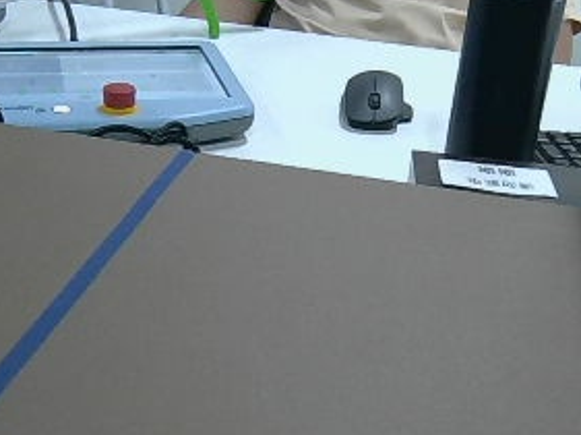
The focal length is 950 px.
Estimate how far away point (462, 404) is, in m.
0.383
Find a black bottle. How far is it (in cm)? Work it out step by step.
Location: (517, 1)
Edges: (466, 29), (553, 46)
Apparent span = √((553 − 466)² + (46 − 29)²) = 89 px
Physical span ≈ 6.6 cm
Distance from the camera = focal length × physical span ÷ apparent span = 950 × 6.6 ÷ 89 = 70.4 cm
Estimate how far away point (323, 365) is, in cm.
39.9
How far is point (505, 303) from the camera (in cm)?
45.6
